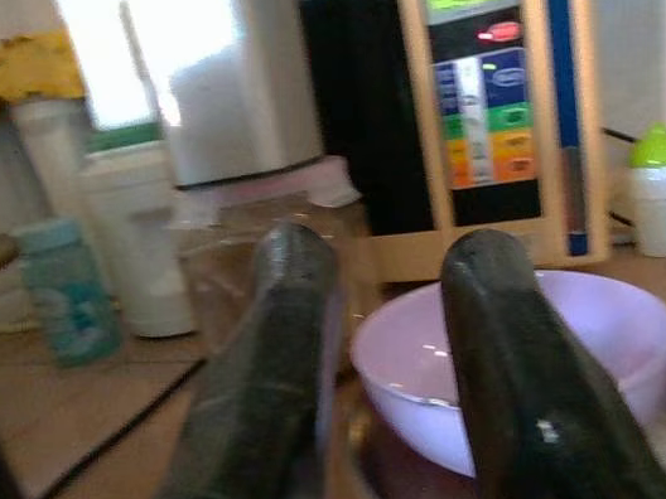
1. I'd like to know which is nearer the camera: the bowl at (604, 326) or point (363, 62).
the bowl at (604, 326)
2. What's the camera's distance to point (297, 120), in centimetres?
33.4cm
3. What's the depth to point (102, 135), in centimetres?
46.2cm
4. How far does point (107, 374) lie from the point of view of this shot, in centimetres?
43.6cm
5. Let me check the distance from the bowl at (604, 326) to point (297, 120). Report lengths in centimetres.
22.1cm
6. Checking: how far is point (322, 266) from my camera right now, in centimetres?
9.0cm
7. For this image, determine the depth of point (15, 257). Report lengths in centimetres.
36.1cm
